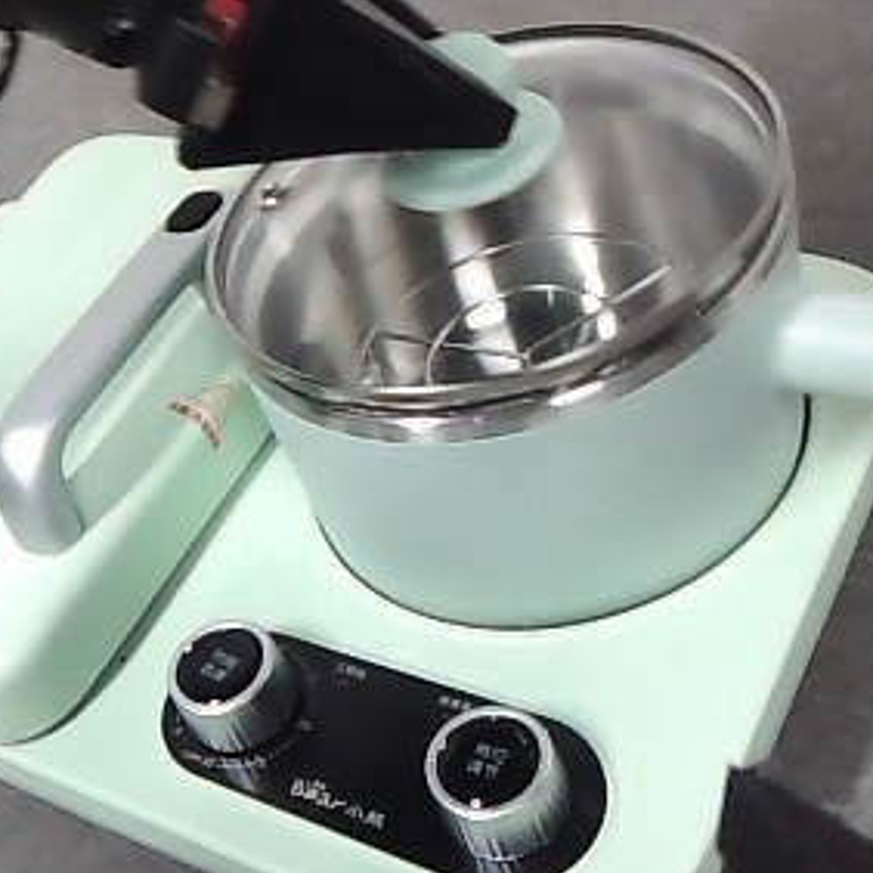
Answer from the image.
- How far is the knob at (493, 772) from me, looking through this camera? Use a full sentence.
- As far as I can tell, the knob at (493, 772) is 0.346 metres from the camera.
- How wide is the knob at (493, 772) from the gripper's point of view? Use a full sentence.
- Measured across, the knob at (493, 772) comes to 0.031 metres.
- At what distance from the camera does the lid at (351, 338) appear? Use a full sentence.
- From the viewpoint of this photo, the lid at (351, 338) is 0.397 metres away.
